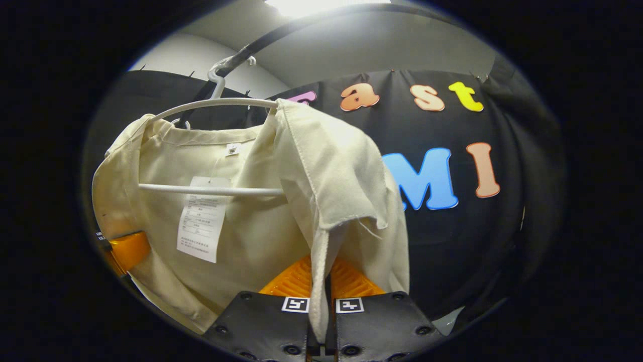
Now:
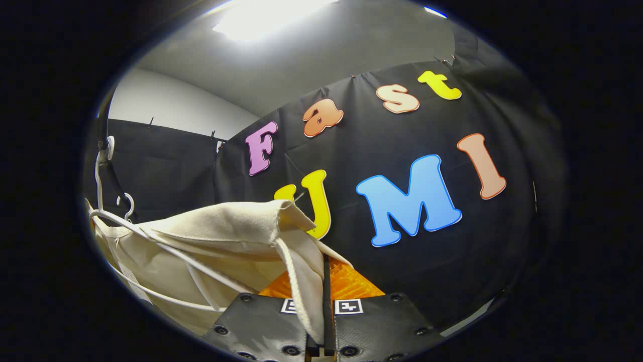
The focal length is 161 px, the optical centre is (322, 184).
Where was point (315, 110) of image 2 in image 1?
[354, 90]
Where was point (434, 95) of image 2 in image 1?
[459, 103]
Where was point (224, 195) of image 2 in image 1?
hidden
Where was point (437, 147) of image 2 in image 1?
[450, 144]
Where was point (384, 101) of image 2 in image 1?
[415, 97]
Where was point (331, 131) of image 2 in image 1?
[365, 110]
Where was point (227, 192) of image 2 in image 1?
hidden
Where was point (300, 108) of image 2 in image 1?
[339, 86]
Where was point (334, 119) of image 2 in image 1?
[370, 101]
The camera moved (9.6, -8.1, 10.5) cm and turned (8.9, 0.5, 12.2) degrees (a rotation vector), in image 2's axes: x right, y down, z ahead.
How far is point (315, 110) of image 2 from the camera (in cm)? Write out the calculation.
In image 1: (354, 90)
Lens distortion: too large to triangulate
Estimated depth ≈ 79.6 cm
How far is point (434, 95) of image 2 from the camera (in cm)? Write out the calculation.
In image 1: (459, 103)
Lens distortion: too large to triangulate
Estimated depth ≈ 50.6 cm
